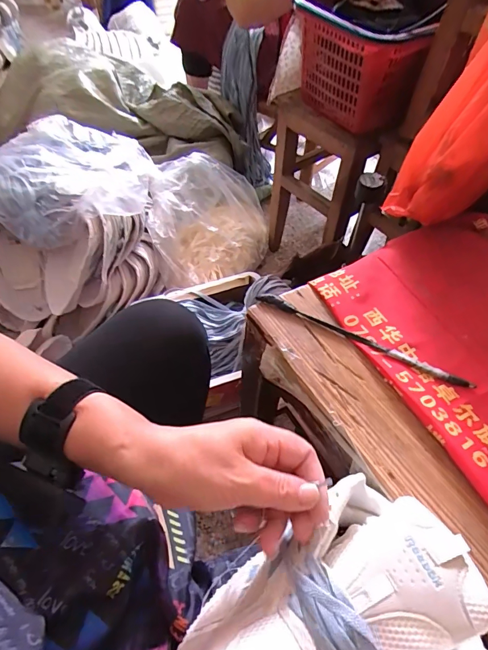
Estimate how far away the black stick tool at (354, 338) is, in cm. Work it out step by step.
Edge pixels: (261, 296), (472, 388)
Physical span across the line of sight ≈ 23.9 cm
Span in pixels = √((472 - 261)² + (388 - 296)²) = 230 px
Focal length ≈ 400 px
Distance = focal length × physical span / span in pixels = 400 × 23.9 / 230 = 41.6 cm
